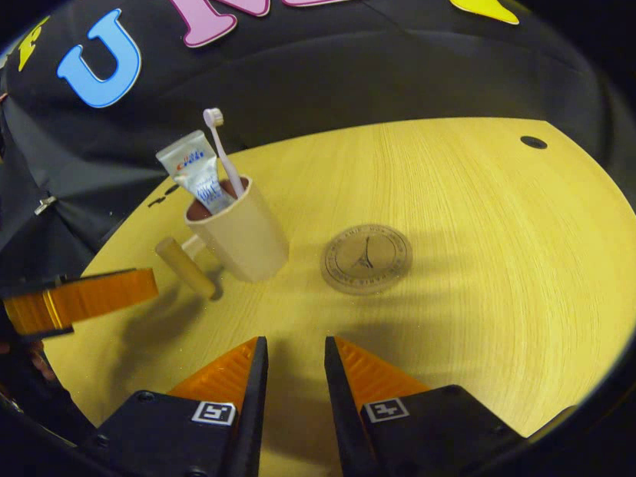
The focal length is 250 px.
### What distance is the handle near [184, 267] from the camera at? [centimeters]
19.3 centimeters.

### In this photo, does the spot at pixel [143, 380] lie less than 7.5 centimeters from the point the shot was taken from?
No.

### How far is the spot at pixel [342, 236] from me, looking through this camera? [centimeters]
25.7 centimeters.

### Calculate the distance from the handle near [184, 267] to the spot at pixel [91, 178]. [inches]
28.5 inches.

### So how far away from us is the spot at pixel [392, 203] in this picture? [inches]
10.7 inches.

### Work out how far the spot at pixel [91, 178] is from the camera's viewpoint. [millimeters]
512 millimeters.

